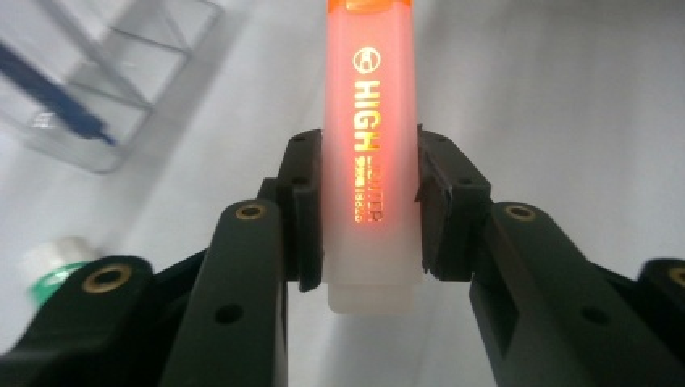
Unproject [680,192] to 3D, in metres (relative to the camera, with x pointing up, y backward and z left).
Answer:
(0.001, -0.170, -0.165)

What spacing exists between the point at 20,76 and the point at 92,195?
0.06 metres

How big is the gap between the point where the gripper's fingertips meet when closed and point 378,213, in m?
0.03

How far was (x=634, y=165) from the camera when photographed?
176 millimetres

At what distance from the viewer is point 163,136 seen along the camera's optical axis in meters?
0.19

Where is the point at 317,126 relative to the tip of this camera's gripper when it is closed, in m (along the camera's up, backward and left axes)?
(0.031, -0.080, 0.018)

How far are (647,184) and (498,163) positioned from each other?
72 mm

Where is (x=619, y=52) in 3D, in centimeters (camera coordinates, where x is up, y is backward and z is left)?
(8.3, -20.2, -16.1)

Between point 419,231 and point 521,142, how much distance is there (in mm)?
126

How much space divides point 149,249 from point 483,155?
0.560 feet

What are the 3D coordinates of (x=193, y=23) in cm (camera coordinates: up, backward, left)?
(10.6, -21.5, 9.2)

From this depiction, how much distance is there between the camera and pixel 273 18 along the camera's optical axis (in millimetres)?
216

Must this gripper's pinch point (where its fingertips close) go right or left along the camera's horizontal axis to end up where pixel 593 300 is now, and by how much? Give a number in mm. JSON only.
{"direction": "right", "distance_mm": 35}

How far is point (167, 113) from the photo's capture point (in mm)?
192

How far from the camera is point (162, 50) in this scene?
20.8 cm

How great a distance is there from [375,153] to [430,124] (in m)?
0.12

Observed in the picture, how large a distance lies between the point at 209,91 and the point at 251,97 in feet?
0.08

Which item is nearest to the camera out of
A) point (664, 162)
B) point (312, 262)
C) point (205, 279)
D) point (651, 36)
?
point (205, 279)

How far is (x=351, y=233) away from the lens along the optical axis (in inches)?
3.19

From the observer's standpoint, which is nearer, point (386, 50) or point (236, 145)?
point (386, 50)

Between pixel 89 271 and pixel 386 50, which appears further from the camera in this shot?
pixel 386 50

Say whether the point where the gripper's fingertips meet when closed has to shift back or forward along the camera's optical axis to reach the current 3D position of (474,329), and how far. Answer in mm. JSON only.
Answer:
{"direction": "forward", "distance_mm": 41}

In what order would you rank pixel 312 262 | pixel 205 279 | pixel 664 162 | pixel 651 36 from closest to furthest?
pixel 205 279 < pixel 312 262 < pixel 664 162 < pixel 651 36

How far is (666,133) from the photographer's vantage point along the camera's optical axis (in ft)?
0.60

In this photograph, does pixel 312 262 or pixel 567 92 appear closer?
pixel 312 262

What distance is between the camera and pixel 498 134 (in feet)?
0.60

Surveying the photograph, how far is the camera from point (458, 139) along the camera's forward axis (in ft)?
0.60
